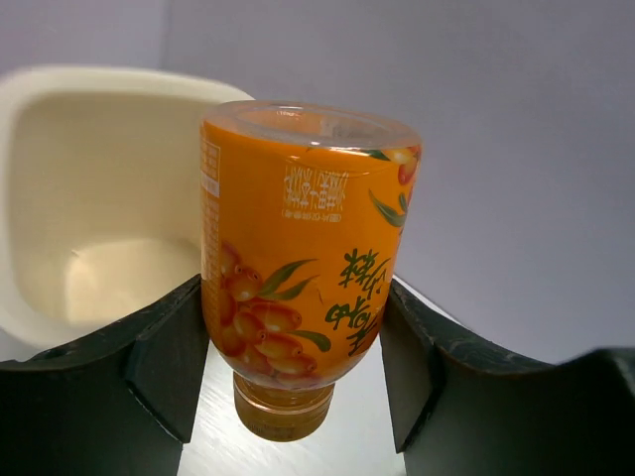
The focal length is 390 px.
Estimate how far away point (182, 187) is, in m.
0.424
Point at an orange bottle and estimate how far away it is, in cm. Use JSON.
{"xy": [308, 183], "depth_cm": 8.3}
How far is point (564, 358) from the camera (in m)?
0.613
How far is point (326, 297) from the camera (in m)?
0.098
